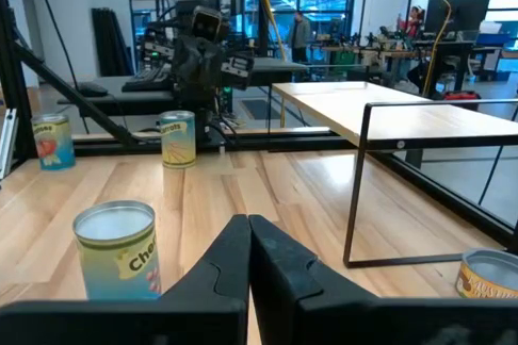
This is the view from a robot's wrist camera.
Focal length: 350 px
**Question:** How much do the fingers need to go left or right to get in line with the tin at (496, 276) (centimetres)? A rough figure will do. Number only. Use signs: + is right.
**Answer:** +25

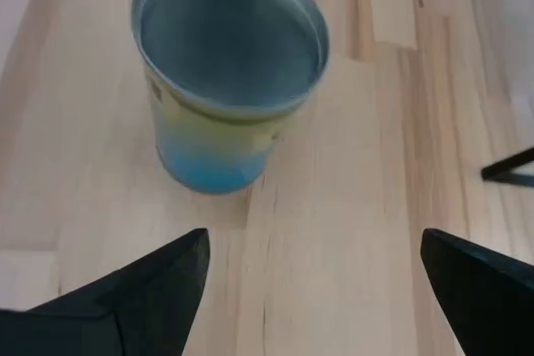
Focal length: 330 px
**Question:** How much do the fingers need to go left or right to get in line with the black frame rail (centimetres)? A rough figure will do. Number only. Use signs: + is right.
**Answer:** +14

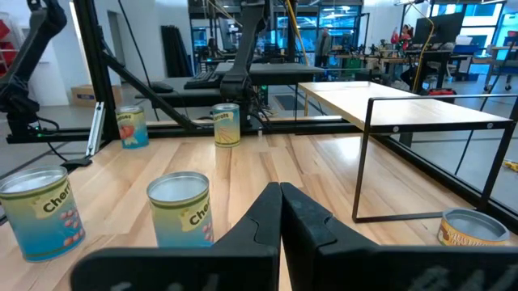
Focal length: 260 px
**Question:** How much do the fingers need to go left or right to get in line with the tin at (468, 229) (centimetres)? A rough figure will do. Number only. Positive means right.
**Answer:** +25

